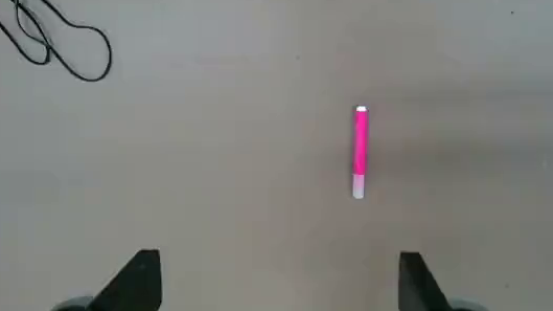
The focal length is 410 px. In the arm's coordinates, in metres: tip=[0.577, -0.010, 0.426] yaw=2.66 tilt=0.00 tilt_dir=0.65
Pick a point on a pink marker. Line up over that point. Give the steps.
Pink marker: at (360, 152)
Going straight down, the gripper lands at: (303, 122)
Offset right in the picture ≈ 0.080 m
Offset up in the picture ≈ -0.041 m
Picture right, in the arm's axes = (cos(yaw), sin(yaw)) = (cos(2.66), sin(2.66)) = (-0.886, 0.463)
Picture up, in the arm's axes = (-sin(yaw), cos(yaw)) = (-0.463, -0.886)
Move = offset right × picture right + offset up × picture up = 0.080 × (-0.886, 0.463) + (-0.041) × (-0.463, -0.886) = (-0.052, 0.073) m
New position = tip + move = (0.577, -0.010) + (-0.052, 0.073) = (0.525, 0.063) m
Distance to move = √((-0.052)² + 0.073²) = 0.090 m
Lined up before moving (within 0.02 m)? 0.090 ≥ 0.02, so no
